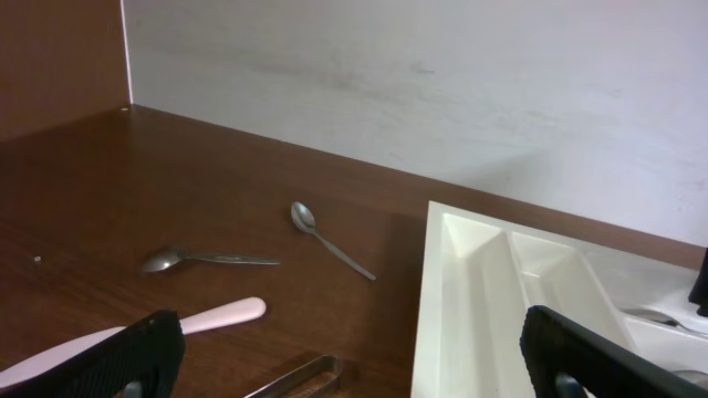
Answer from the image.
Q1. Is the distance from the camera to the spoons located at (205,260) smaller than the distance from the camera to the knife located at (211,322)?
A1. No

